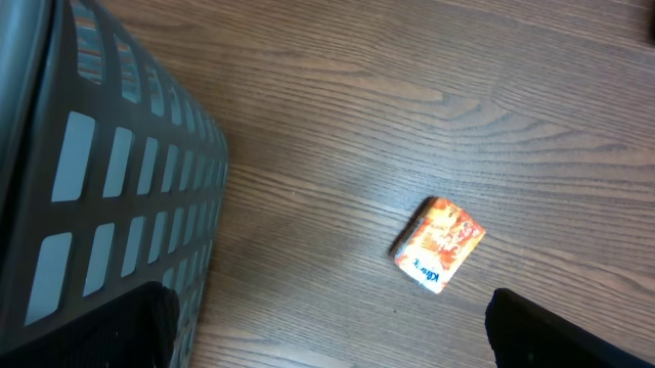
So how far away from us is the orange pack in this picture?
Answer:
About 303 mm from the camera.
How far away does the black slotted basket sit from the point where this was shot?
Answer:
Its depth is about 120 mm.
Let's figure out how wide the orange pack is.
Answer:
Roughly 55 mm.
